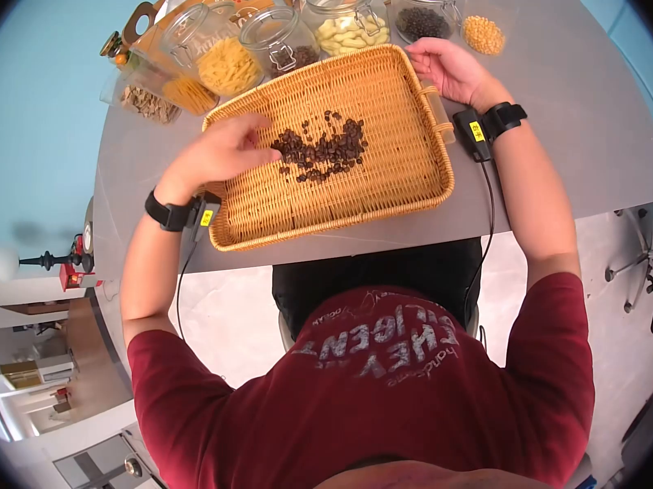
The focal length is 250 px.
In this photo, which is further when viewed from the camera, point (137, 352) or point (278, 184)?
point (278, 184)

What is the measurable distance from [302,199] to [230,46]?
0.314 m

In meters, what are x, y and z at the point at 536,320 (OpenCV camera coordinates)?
(0.239, 0.088, 0.200)

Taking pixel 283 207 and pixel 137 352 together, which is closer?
pixel 137 352

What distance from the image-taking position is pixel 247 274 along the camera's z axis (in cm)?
130.9

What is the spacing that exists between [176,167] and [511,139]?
40.3cm

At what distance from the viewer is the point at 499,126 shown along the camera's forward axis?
0.226 meters

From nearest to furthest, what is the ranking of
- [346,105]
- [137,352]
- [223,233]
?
[137,352] → [346,105] → [223,233]

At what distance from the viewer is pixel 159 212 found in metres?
0.249

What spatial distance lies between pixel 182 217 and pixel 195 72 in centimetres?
27.6

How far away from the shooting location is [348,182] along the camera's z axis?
33.8cm

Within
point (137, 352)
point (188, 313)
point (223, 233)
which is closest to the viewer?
point (137, 352)

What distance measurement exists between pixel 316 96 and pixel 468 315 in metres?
0.530

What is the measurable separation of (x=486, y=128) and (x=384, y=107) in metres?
0.150

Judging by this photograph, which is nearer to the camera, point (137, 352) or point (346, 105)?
point (137, 352)

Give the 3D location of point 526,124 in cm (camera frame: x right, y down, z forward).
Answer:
(24.7, -14.5, 20.7)

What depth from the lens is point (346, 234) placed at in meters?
0.345

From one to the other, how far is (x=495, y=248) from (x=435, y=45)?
857 millimetres

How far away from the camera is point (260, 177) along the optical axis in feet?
1.233

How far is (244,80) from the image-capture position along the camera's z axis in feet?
1.130

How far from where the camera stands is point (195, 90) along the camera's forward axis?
351 mm

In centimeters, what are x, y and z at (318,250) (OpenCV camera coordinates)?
(-1.2, 0.8, 36.1)

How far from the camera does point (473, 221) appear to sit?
0.979 feet
